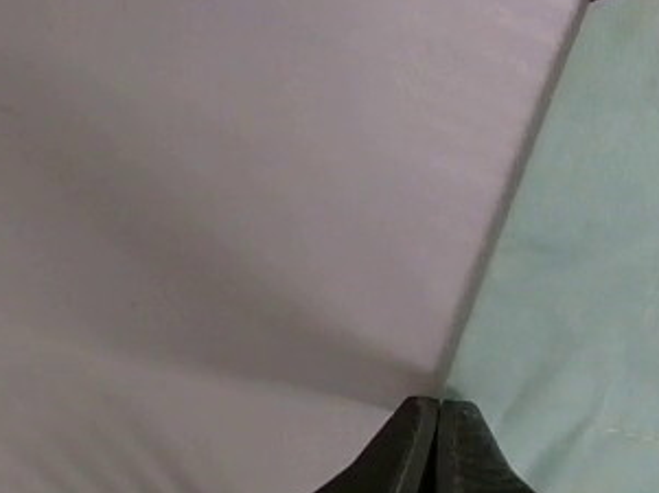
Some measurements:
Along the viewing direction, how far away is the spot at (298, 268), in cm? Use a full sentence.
The estimated depth of the spot at (298, 268) from the camera is 14.2 centimeters.

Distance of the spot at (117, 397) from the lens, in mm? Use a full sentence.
The spot at (117, 397) is at a depth of 155 millimeters.

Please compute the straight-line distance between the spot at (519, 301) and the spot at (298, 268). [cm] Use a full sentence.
The segment joining the spot at (519, 301) and the spot at (298, 268) has a length of 3.7 centimeters.

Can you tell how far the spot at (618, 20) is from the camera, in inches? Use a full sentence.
The estimated depth of the spot at (618, 20) from the camera is 4.7 inches.

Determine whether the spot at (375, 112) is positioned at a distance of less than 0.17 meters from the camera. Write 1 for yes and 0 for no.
1

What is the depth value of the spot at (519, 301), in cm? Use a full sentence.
The spot at (519, 301) has a depth from the camera of 13.9 centimeters.

